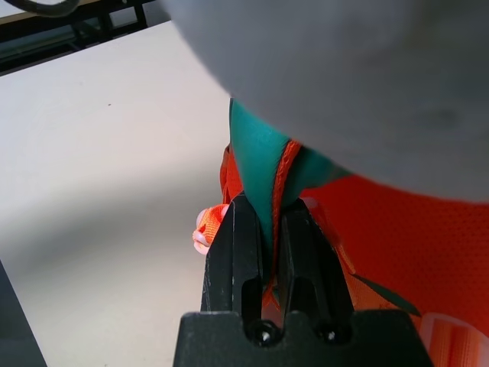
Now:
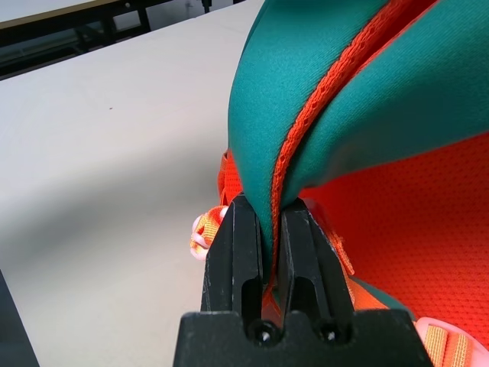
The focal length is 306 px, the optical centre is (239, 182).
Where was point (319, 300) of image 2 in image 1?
on the gripper
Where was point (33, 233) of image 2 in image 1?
[36, 234]
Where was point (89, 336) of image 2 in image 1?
[96, 338]
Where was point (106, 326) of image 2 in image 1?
[112, 327]
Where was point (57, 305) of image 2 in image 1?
[62, 307]
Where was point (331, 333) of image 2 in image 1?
on the gripper
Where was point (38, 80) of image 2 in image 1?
[36, 78]
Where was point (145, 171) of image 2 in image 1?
[147, 170]
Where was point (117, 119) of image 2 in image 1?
[117, 117]
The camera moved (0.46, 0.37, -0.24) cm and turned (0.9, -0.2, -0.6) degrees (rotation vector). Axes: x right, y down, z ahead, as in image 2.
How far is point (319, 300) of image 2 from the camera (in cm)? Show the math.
Same point in image 1: it moves with the camera, so can't triangulate
Depth ≈ 7.4 cm
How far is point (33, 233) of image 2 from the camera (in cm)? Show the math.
Same point in image 1: (36, 234)
Lens distortion: small
Corrected for the turn = (36, 234) rotated by (-0.9, 0.2, 0.6) degrees = (36, 237)
Disparity in y = 237 - 233 = 4 px, too small to triangulate
Depth ≈ 31.9 cm
